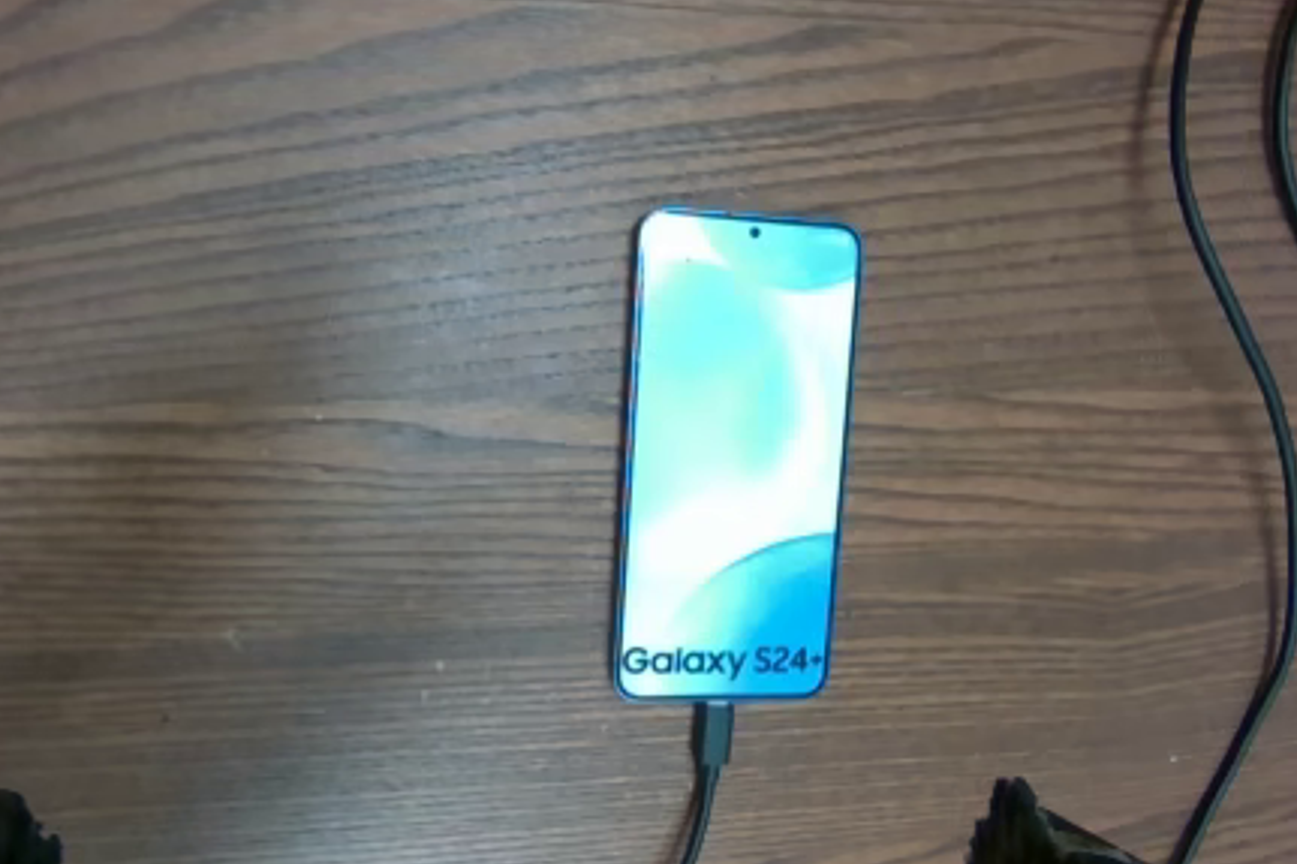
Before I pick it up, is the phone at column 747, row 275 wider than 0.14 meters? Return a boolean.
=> False
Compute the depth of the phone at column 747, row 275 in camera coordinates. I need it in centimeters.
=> The camera is 31 centimeters from the phone at column 747, row 275.
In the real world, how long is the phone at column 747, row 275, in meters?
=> It's about 0.16 meters long.
